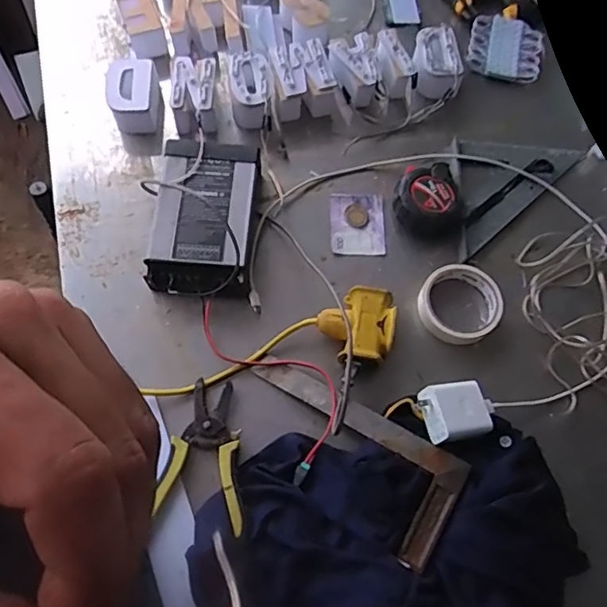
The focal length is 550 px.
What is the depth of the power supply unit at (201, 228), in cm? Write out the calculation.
Edges: (210, 141), (194, 294)
Real span across the line of sight ≈ 17.6 cm
Span in pixels = √((210 − 194)² + (294 − 141)²) = 154 px
Distance = focal length × real span ÷ span in pixels = 550 × 17.6 ÷ 154 = 62.9 cm
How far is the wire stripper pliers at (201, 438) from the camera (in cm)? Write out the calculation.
Edges: (199, 379), (238, 536)
Real span across the line of sight ≈ 16.2 cm
Span in pixels = √((238 − 199)² + (536 − 379)²) = 162 px
Distance = focal length × real span ÷ span in pixels = 550 × 16.2 ÷ 162 = 55.0 cm
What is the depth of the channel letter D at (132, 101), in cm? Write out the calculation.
Edges: (132, 58), (132, 134)
Real span across the line of sight ≈ 9.7 cm
Span in pixels = 134 − 58 = 76 px
Distance = focal length × real span ÷ span in pixels = 550 × 9.7 ÷ 76 = 70.2 cm
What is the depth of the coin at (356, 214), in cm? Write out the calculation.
Edges: (356, 202), (356, 229)
Real span across the line of sight ≈ 3.2 cm
Span in pixels = 229 − 202 = 27 px
Distance = focal length × real span ÷ span in pixels = 550 × 3.2 ÷ 27 = 65.2 cm
